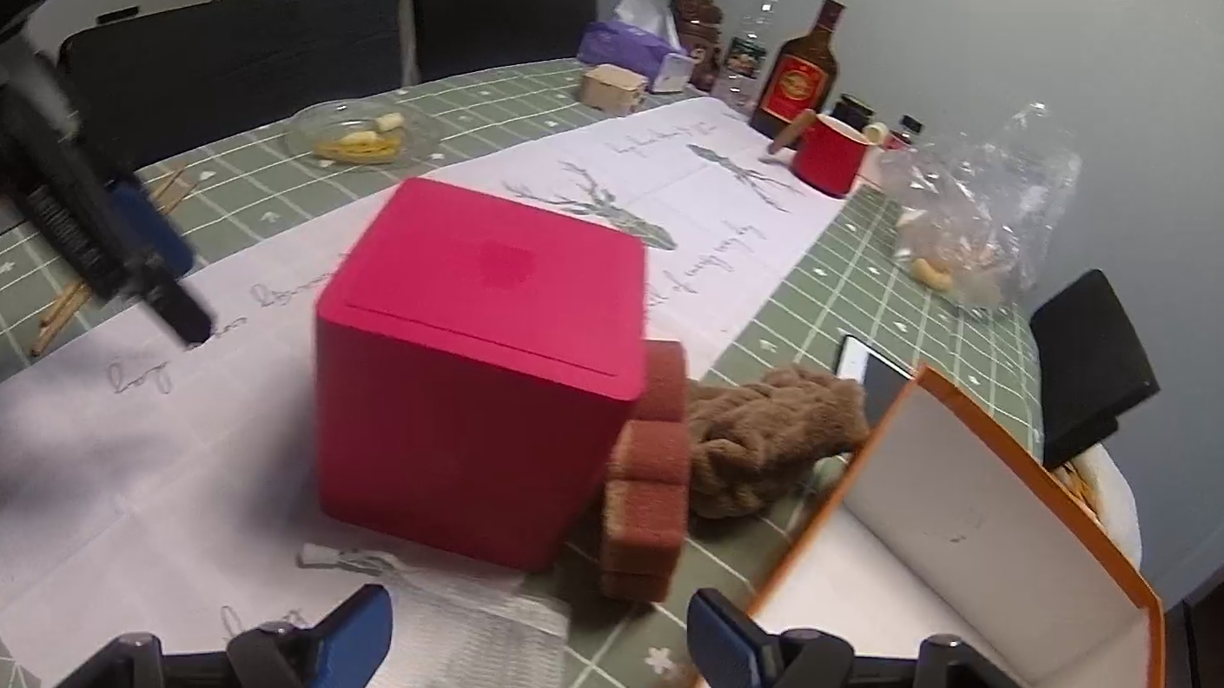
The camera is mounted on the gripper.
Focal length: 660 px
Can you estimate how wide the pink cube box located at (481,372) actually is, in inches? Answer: ~4.5in.
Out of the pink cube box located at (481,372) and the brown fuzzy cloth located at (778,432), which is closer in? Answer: The pink cube box.
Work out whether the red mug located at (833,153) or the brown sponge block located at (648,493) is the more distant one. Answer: The red mug.
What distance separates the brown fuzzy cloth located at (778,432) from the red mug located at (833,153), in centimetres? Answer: ~61.4cm.
